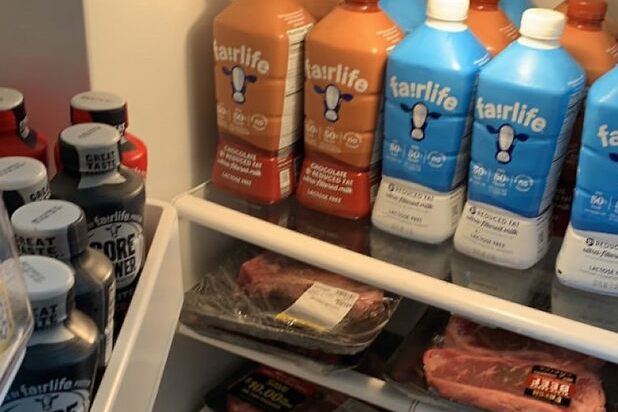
Looking at this photo, what's the depth of the red steak at (x=519, y=386)?
=> The red steak at (x=519, y=386) sits about 1.25 metres away.
How much depth separates the spot at (x=41, y=338) from the red core power bottle at (x=111, y=117)?
=> It's 0.16 metres deeper.
What depth would a depth sensor at the camera report for the spot at (x=350, y=168)?
=> It's about 1.34 metres away.
Give me the depth of the raw meat package at (x=511, y=380).
=> That's 1.26 metres.
